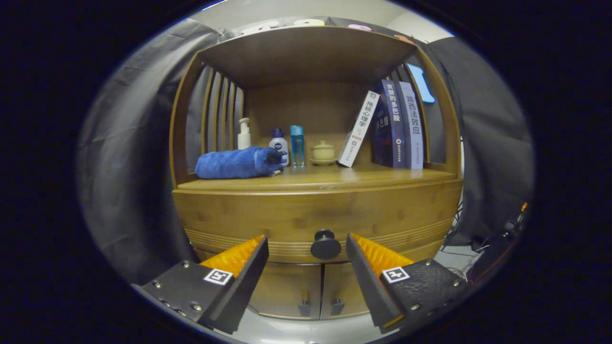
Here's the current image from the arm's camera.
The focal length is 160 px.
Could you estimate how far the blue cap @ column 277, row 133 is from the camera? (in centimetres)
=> 48.0
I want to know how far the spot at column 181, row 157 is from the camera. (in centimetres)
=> 22.6
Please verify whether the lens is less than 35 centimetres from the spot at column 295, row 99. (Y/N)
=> N
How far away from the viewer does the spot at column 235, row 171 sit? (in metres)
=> 0.264
